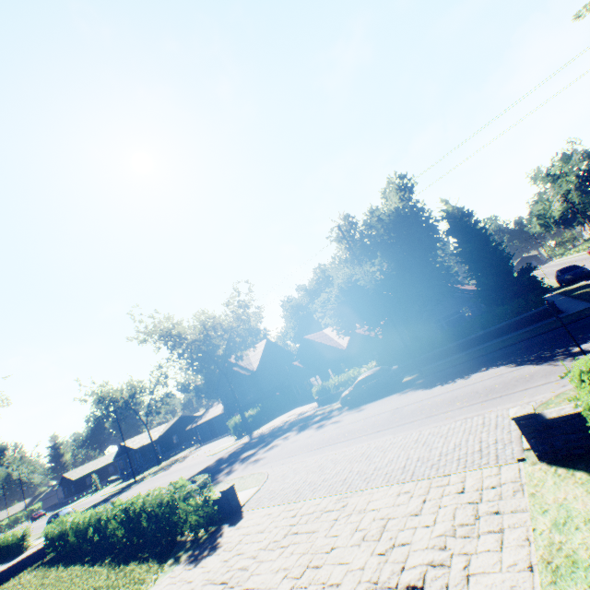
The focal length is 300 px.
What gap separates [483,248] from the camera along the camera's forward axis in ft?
71.8

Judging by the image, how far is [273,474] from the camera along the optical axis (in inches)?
543

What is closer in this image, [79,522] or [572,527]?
[572,527]

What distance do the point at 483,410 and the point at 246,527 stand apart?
8.59m

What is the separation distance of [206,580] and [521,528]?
7.50 m

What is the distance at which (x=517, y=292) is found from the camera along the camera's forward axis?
20.3m

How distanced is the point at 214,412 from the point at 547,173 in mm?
93729

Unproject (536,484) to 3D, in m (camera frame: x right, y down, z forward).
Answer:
(4.44, 3.49, 5.43)

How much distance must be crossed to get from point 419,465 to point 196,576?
6806mm

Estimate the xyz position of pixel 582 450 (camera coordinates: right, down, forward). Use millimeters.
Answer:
(5441, 2943, 5590)

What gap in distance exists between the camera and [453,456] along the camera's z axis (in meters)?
7.69

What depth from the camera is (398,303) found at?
2367 cm

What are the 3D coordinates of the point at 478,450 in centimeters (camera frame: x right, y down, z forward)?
(460, 389, 738)

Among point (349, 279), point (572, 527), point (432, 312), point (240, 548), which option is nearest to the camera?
point (572, 527)

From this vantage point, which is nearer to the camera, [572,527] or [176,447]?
[572,527]

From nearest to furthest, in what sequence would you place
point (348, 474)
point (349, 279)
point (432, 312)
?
point (348, 474)
point (349, 279)
point (432, 312)

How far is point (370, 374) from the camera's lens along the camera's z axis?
66.4 feet

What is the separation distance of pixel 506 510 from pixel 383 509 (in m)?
2.74

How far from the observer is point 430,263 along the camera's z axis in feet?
73.2

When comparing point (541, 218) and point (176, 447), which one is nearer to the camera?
point (176, 447)

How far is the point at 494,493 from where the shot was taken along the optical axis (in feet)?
18.7

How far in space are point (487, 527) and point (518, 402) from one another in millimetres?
5389

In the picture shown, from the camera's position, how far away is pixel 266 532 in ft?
28.2
